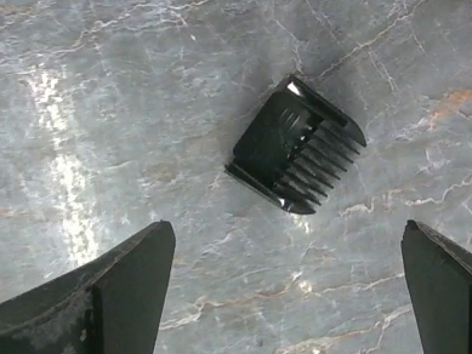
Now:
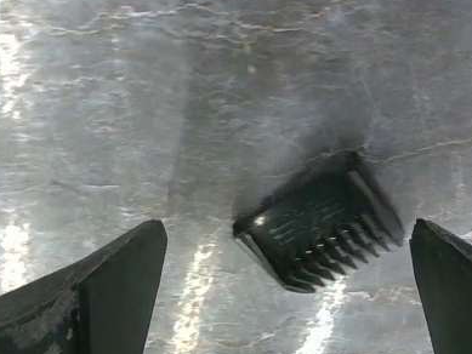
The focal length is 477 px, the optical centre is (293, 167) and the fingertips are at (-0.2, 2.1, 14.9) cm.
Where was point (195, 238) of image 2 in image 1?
[202, 191]
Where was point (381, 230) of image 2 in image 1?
[344, 134]
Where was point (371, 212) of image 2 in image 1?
[327, 120]
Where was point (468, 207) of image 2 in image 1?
[408, 96]
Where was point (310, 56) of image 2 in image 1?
[229, 14]
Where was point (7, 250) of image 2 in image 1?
[68, 244]
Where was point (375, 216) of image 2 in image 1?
[332, 123]
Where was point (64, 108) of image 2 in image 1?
[78, 109]
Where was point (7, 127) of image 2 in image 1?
[45, 136]
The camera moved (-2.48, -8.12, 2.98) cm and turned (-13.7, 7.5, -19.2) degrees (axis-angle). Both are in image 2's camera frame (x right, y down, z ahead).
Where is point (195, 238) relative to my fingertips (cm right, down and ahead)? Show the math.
Match in image 1: (202, 191)
Lens distortion: small
Corrected for the turn = (202, 191) rotated by (13.7, -7.5, 19.2) degrees = (150, 32)
Shift in y = 32 - 238 = -206 px
Pixels from centre = 32 - 167 = -135 px
Depth = (focal length × move down - pixels from centre × move ahead) / shift = (477 × (-8.12) - (-135) × 2.98) / (-206) = (-3873.24 - (-402.3)) / (-206) = -3470.94 / (-206) = 16.8 cm
Right of the camera = (x - centre x) × depth / focal length = (195 - 293) × 16.8 / 477 = -3.5 cm
Down from the camera = (y - centre y) × depth / focal length = (238 - 167) × 16.8 / 477 = 2.5 cm
Offset = (right, down, depth) - fingertips = (-3.5, 2.5, 16.8) - (-0.2, 2.1, 14.9) = (-3.3, 0.4, 1.9) cm
Would closing now pinch that exact spot? maybe
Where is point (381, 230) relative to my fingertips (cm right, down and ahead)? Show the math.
Match in image 1: (344, 134)
Lens distortion: small
Corrected for the turn = (344, 134) rotated by (13.7, -7.5, 19.2) degrees = (311, 27)
Shift in y = 27 - 230 = -203 px
Pixels from centre = 27 - 167 = -140 px
Depth = (focal length × move down - pixels from centre × move ahead) / shift = (477 × (-8.12) - (-140) × 2.98) / (-203) = (-3873.24 - (-417.2)) / (-203) = -3456.04 / (-203) = 17.0 cm
Right of the camera = (x - centre x) × depth / focal length = (381 - 293) × 17.0 / 477 = 3.1 cm
Down from the camera = (y - centre y) × depth / focal length = (230 - 167) × 17.0 / 477 = 2.2 cm
Offset = (right, down, depth) - fingertips = (3.1, 2.2, 17.0) - (-0.2, 2.1, 14.9) = (3.3, 0.1, 2.1) cm
Would closing now pinch that exact spot? maybe
